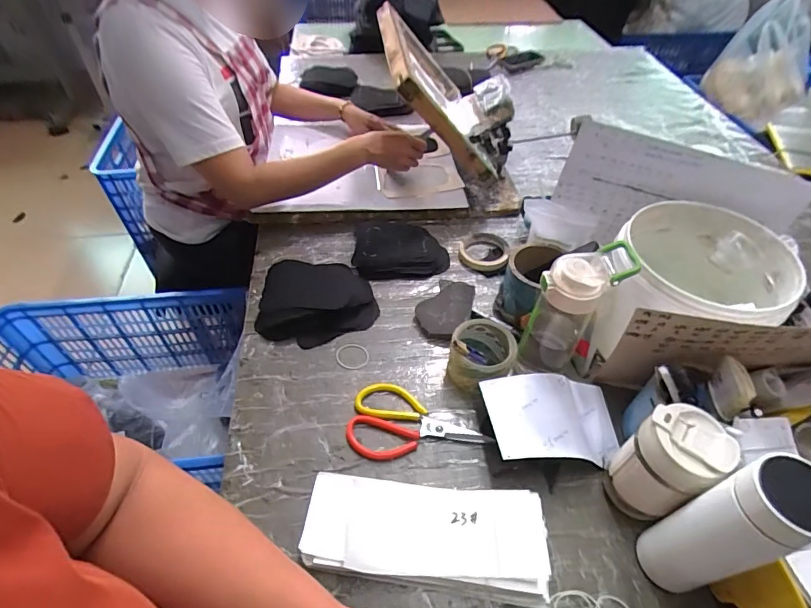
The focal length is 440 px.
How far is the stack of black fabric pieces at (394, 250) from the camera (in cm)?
82.9
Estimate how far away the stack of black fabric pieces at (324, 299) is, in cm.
72.0
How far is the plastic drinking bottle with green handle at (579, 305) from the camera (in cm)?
58.2
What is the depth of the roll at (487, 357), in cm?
64.4
